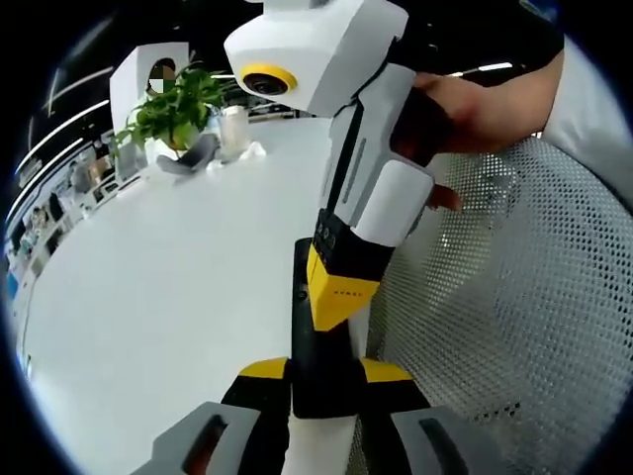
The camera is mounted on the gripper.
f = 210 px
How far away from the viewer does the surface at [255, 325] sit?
14.4 cm.

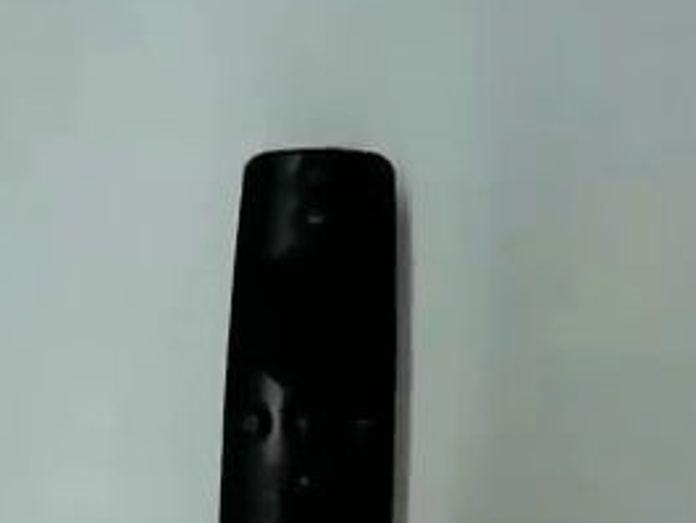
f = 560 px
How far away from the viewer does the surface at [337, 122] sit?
15.6 cm.

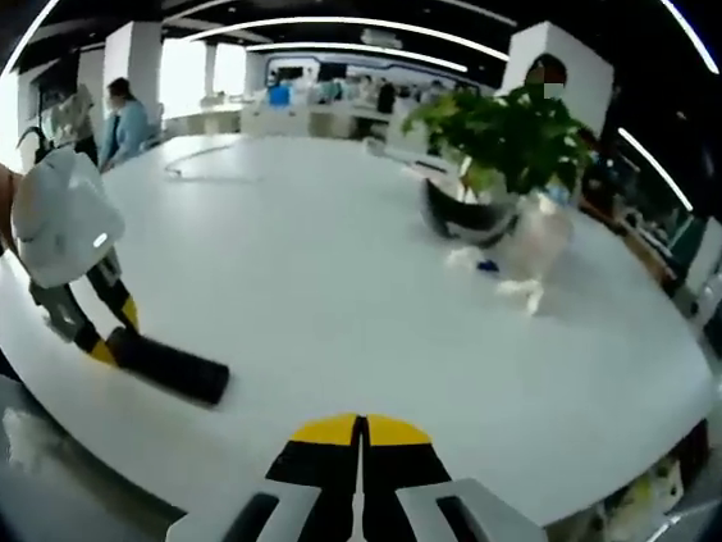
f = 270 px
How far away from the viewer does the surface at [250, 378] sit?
20.3 cm.

